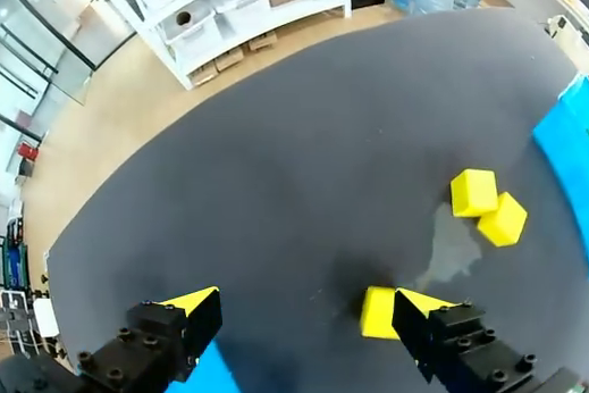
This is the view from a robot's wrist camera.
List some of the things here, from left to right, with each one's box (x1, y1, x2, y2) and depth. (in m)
1. white storage bin: [160, 1, 222, 61]; 0.873 m
2. brown cardboard box: [190, 61, 219, 86]; 1.182 m
3. brown cardboard box: [214, 47, 244, 72]; 1.184 m
4. brown cardboard box: [247, 31, 277, 52]; 1.189 m

